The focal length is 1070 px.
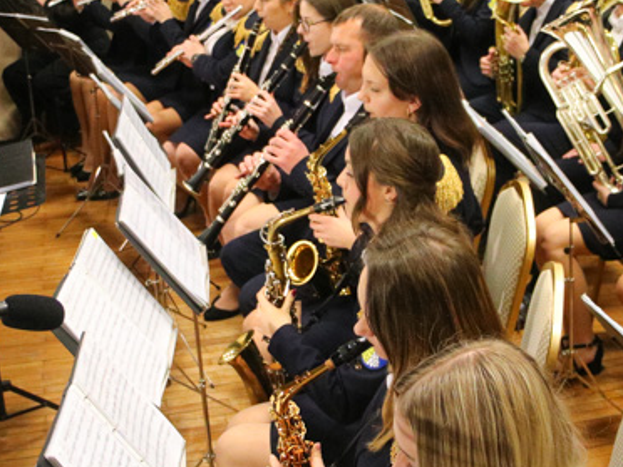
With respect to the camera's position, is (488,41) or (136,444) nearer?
(136,444)

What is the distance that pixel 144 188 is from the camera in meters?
3.23

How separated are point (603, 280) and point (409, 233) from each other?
8.53ft

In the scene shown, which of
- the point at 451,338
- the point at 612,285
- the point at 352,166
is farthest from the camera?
the point at 612,285

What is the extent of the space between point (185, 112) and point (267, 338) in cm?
331

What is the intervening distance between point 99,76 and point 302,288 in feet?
4.98

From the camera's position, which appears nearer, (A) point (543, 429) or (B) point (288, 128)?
(A) point (543, 429)

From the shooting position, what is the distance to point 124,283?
2.73m

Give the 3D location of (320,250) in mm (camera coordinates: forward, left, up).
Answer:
(3462, -31, -54)

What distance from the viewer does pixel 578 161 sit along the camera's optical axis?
176 inches

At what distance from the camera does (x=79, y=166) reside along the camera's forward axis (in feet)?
22.7

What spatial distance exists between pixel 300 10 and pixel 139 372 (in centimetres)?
244

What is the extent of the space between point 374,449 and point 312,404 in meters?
0.64

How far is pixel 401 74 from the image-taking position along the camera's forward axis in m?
3.50

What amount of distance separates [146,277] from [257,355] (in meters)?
1.55

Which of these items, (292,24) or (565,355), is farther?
(292,24)

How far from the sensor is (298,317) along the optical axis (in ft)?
11.0

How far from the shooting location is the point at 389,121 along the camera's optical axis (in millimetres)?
2957

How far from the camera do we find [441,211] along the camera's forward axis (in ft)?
9.46

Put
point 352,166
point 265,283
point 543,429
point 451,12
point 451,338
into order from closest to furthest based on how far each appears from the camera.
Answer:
point 543,429 < point 451,338 < point 352,166 < point 265,283 < point 451,12

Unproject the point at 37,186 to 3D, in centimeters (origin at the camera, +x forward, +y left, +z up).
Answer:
(398, 99, 17)

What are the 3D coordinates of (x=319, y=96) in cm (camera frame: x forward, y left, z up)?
(439, -3, 56)

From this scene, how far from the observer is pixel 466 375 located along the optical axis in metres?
1.59
